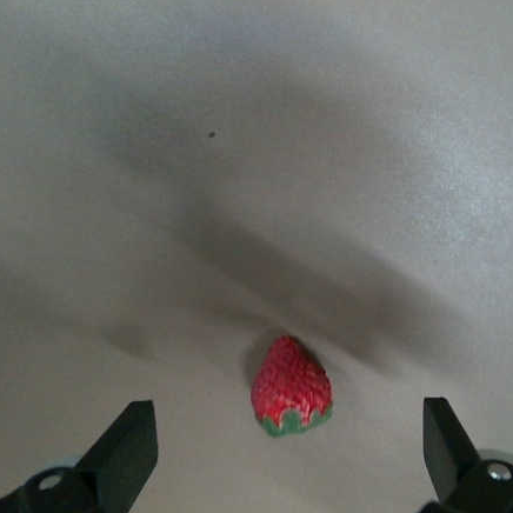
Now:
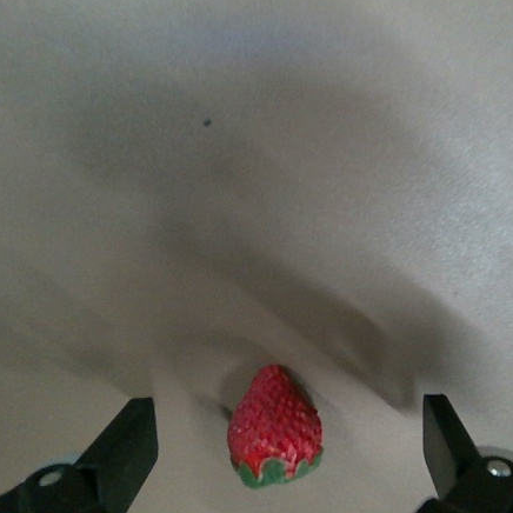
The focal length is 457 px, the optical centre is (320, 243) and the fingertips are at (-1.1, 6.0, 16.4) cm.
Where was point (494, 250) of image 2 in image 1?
[465, 221]
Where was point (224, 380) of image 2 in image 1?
[243, 351]
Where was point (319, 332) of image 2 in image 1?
[322, 308]
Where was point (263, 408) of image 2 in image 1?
[279, 370]
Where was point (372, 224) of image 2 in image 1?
[358, 208]
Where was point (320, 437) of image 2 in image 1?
[329, 392]
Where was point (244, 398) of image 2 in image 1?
[262, 364]
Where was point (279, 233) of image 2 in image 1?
[280, 222]
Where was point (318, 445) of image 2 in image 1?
[328, 399]
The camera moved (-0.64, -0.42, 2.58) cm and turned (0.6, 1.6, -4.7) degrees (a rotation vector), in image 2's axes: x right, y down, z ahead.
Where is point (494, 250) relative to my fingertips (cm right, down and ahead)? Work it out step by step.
Match in image 1: (465, 221)
Lens distortion: small
Without the rotation = (465, 221) rotated by (-0.6, -1.6, 4.7) degrees = (452, 237)
Shift in x = 452 - 494 = -42 px
Pixels from centre = 452 - 320 = 132 px
Depth = (focal length * move right - pixels from centre * move ahead) / shift = (457 * (-0.64) - 132 * 2.58) / (-42) = (-292.48 - 340.56) / (-42) = -633.04 / (-42) = 15.1 cm
Right of the camera = (x - centre x) * depth / focal length = (494 - 320) * 15.1 / 457 = 5.7 cm
Down from the camera = (y - centre y) * depth / focal length = (250 - 243) * 15.1 / 457 = 0.2 cm
From the fingertips = (right, down, depth) - fingertips = (5.7, 0.2, 15.1) - (-1.1, 6.0, 16.4) = (6.8, -5.8, -1.3) cm
Would the fingertips close on that exact spot? no
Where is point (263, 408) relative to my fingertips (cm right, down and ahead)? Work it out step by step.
Match in image 1: (279, 370)
Lens distortion: small
Without the rotation = (279, 370) rotated by (-0.6, -1.6, 4.7) degrees = (255, 371)
Shift in y = 371 - 408 = -37 px
Pixels from centre = 371 - 243 = 128 px
Depth = (focal length * move down - pixels from centre * move ahead) / shift = (457 * (-0.42) - 128 * 2.58) / (-37) = (-191.94 - 330.24) / (-37) = -522.18 / (-37) = 14.1 cm
Right of the camera = (x - centre x) * depth / focal length = (263 - 320) * 14.1 / 457 = -1.8 cm
Down from the camera = (y - centre y) * depth / focal length = (408 - 243) * 14.1 / 457 = 5.1 cm
From the fingertips = (right, down, depth) - fingertips = (-1.8, 5.1, 14.1) - (-1.1, 6.0, 16.4) = (-0.7, -0.9, -2.3) cm
Would the fingertips close on that exact spot? maybe
